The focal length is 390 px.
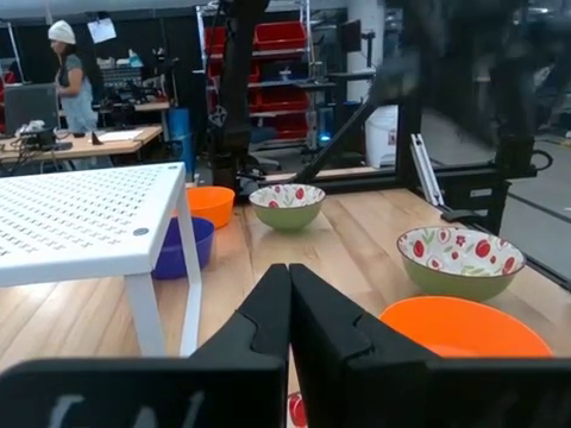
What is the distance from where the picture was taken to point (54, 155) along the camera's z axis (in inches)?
69.53

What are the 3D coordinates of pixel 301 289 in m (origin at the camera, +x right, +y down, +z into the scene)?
(0.003, 0.017, 0.088)

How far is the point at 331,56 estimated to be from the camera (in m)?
4.12

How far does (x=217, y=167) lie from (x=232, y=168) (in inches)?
1.19

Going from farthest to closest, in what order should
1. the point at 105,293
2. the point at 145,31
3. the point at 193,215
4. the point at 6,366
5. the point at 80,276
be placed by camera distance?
the point at 145,31
the point at 193,215
the point at 105,293
the point at 6,366
the point at 80,276

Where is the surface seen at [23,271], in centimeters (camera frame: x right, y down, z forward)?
(-14.8, 3.3, 20.4)

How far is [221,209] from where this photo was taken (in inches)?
24.82

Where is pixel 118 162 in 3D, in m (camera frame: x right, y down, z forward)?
(-0.905, -0.279, 2.016)

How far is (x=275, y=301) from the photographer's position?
0.08 metres

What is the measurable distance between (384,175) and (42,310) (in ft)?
2.20

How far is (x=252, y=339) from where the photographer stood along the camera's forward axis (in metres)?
0.06

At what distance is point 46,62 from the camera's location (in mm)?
4174

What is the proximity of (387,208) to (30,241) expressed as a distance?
58.4cm

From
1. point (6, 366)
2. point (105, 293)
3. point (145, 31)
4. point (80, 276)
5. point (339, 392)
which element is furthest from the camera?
point (145, 31)

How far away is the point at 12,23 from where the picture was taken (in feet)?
13.06

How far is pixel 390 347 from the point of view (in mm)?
63

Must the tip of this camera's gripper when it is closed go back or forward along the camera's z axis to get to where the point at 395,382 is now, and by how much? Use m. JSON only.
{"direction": "back", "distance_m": 0.064}

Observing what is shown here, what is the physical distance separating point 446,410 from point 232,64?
2.206 feet

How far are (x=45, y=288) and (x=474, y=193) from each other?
797mm

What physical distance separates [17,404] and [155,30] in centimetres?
474.2

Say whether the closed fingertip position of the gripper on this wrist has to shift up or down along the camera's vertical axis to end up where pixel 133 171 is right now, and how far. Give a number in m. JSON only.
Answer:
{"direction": "up", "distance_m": 0.065}

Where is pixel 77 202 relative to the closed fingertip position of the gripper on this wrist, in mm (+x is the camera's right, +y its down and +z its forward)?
(-174, -30, 197)

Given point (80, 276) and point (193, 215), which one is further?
point (193, 215)

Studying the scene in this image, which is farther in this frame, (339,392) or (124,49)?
(124,49)

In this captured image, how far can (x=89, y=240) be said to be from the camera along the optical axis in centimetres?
23.0

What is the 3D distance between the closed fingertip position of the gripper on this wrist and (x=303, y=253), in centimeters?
44.1
